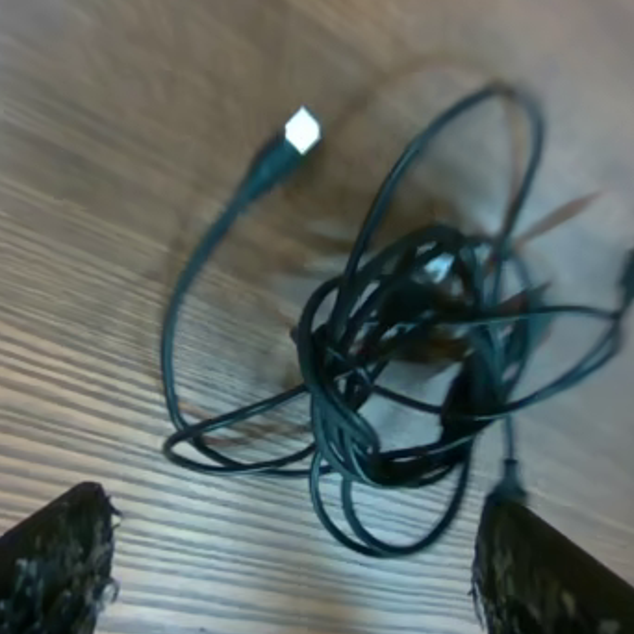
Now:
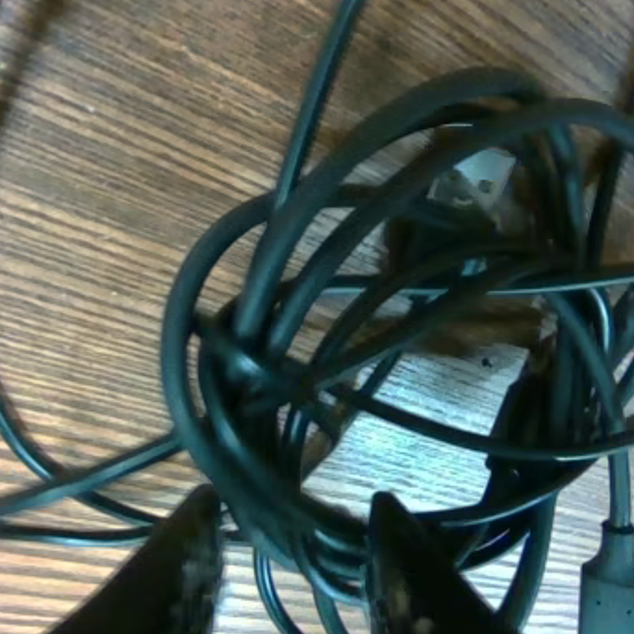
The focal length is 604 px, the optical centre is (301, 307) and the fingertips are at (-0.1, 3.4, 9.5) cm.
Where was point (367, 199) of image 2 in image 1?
[385, 279]
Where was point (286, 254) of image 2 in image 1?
[353, 303]
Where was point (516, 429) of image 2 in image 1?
[454, 403]
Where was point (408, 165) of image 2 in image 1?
[403, 265]
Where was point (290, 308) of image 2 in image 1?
[353, 329]
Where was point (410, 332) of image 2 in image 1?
[396, 346]
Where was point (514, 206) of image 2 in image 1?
[451, 284]
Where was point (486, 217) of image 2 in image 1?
[436, 289]
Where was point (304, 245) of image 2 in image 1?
[360, 300]
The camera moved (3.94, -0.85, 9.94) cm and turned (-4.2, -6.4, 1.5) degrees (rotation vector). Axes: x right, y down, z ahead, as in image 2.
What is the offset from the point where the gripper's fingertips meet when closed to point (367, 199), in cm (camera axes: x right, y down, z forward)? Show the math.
Match in image 1: (385, 279)
Lens distortion: small
With the camera's turn undone = (385, 279) rotated by (4.2, 6.4, -1.5) degrees = (455, 230)
Shift in x = 455 - 367 = 88 px
Pixels from centre = 455 - 301 = 154 px
Depth = (focal length * move right - pixels from centre * move ahead) / shift = (604 * 3.94 - 154 * 9.94) / 88 = (2379.76 - 1530.76) / 88 = 849 / 88 = 9.6 cm
Right of the camera = (x - centre x) * depth / focal length = (367 - 301) * 9.6 / 604 = 1.0 cm
Down from the camera = (y - centre y) * depth / focal length = (199 - 307) * 9.6 / 604 = -1.7 cm
Offset = (right, down, depth) - fingertips = (1.0, -1.7, 9.6) - (-0.1, 3.4, 9.5) = (1.1, -5.1, 0.1) cm
Would the fingertips close on that exact spot? no
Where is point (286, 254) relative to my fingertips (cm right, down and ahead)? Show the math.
Match in image 1: (353, 303)
Lens distortion: small
With the camera's turn undone = (353, 303) rotated by (4.2, 6.4, -1.5) degrees = (422, 256)
Shift in x = 422 - 286 = 136 px
Pixels from centre = 422 - 301 = 121 px
Depth = (focal length * move right - pixels from centre * move ahead) / shift = (604 * 3.94 - 121 * 9.94) / 136 = (2379.76 - 1202.74) / 136 = 1177.02 / 136 = 8.7 cm
Right of the camera = (x - centre x) * depth / focal length = (286 - 301) * 8.7 / 604 = -0.2 cm
Down from the camera = (y - centre y) * depth / focal length = (254 - 307) * 8.7 / 604 = -0.8 cm
Offset = (right, down, depth) - fingertips = (-0.2, -0.8, 8.7) - (-0.1, 3.4, 9.5) = (-0.1, -4.2, -0.8) cm
Would the fingertips close on that exact spot? no
